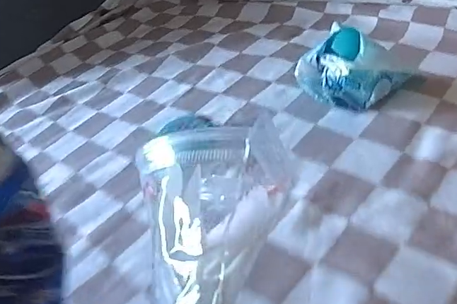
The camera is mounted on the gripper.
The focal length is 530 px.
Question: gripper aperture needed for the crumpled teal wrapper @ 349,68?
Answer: 6.9 cm

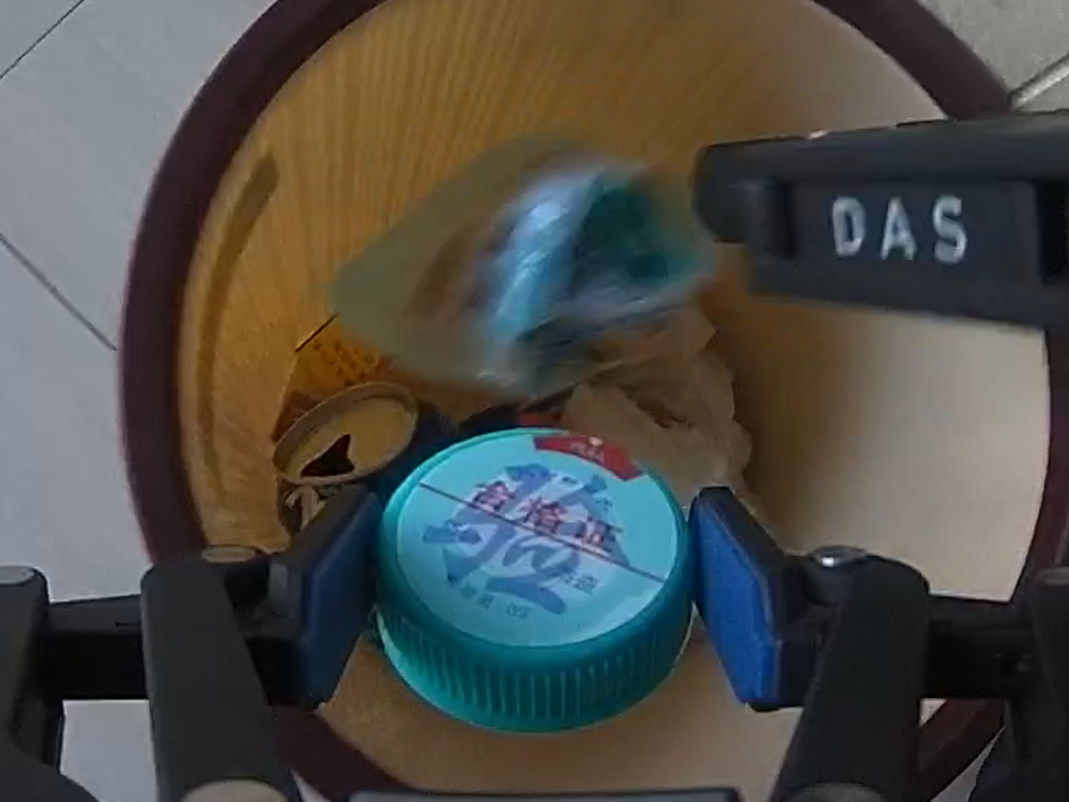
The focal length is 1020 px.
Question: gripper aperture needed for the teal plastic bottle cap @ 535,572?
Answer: 4.2 cm

